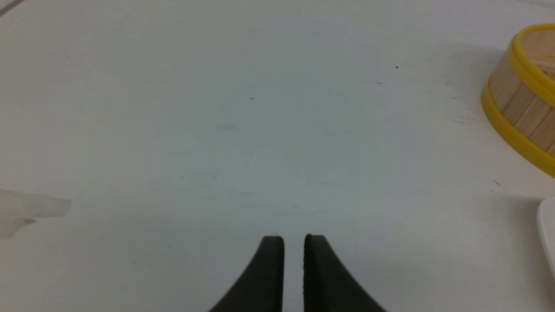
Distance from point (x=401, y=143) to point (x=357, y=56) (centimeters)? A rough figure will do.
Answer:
15 cm
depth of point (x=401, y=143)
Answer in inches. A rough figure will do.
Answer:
14 in
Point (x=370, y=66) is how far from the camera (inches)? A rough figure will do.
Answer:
17 in
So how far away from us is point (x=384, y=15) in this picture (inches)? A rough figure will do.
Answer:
22 in
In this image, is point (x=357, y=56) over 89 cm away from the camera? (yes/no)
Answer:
No
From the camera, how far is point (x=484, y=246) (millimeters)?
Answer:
276 mm
